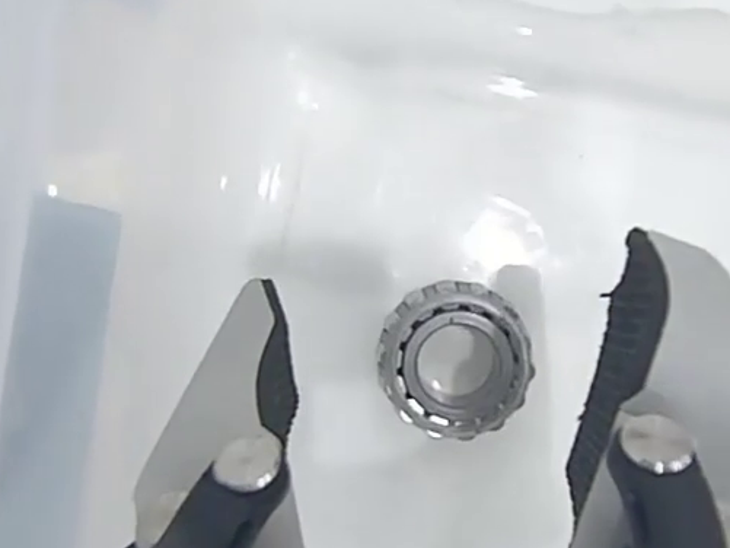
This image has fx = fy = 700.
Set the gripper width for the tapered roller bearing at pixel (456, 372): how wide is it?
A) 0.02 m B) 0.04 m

B) 0.04 m

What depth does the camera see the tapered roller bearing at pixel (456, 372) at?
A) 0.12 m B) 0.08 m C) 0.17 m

C) 0.17 m

